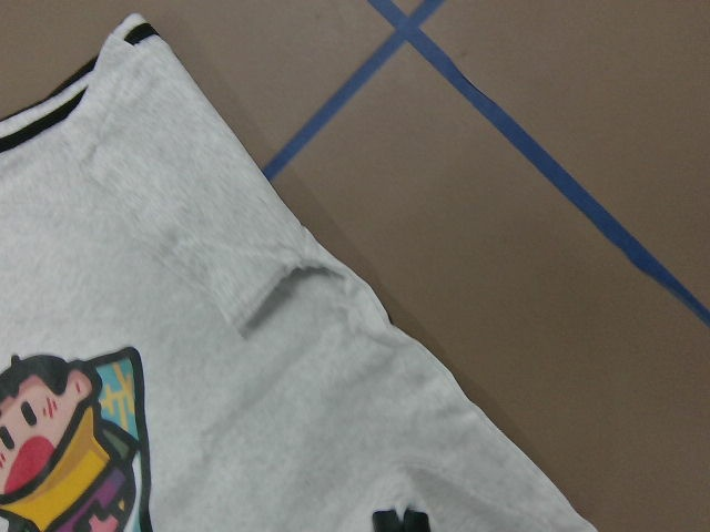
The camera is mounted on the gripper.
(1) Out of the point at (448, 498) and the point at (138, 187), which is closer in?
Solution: the point at (448, 498)
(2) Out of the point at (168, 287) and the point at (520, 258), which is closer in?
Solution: the point at (520, 258)
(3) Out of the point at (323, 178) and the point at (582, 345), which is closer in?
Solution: the point at (582, 345)
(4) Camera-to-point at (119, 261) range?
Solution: 36.0cm
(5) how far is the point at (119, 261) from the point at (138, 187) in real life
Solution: 5.3cm
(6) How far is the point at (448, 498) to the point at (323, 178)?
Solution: 20.1cm
